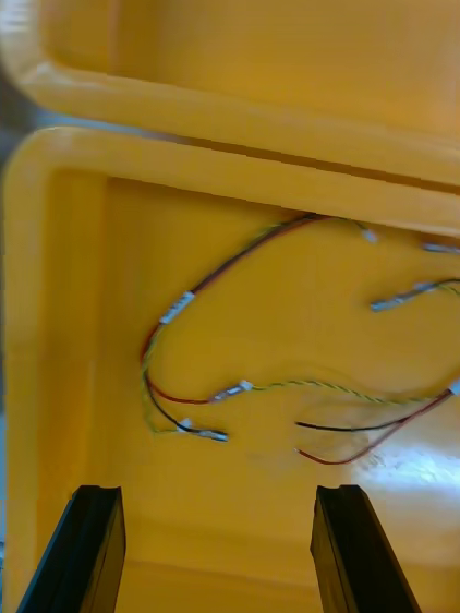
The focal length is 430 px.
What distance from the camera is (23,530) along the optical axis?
21.2 centimetres

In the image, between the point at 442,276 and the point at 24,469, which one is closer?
the point at 24,469

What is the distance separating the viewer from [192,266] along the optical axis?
0.744ft

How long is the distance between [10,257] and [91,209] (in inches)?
2.13

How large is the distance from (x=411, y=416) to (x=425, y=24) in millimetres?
204

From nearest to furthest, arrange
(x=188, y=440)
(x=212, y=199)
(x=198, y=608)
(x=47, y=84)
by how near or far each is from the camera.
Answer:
(x=47, y=84), (x=212, y=199), (x=188, y=440), (x=198, y=608)

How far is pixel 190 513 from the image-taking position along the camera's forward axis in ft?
0.951

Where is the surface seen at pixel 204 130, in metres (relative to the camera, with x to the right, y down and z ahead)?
(-0.009, -0.060, 0.143)

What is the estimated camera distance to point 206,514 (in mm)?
290

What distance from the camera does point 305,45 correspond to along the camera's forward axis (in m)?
0.188

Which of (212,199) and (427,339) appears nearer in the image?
(212,199)

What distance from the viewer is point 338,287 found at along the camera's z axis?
230 mm

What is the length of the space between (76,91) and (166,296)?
11.7cm

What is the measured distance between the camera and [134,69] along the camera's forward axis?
0.193m

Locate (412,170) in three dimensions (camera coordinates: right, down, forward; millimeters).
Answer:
(63, -47, 148)

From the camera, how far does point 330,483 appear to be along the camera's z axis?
0.917ft

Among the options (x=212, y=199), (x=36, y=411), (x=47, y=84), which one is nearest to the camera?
(x=47, y=84)

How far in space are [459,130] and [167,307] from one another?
169 mm

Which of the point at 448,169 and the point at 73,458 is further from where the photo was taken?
the point at 73,458

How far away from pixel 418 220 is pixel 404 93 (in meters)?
0.079

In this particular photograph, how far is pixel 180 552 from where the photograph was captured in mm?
304

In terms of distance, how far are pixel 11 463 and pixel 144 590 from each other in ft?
0.538

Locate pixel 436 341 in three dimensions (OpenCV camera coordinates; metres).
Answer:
(0.114, 0.019, 0.241)
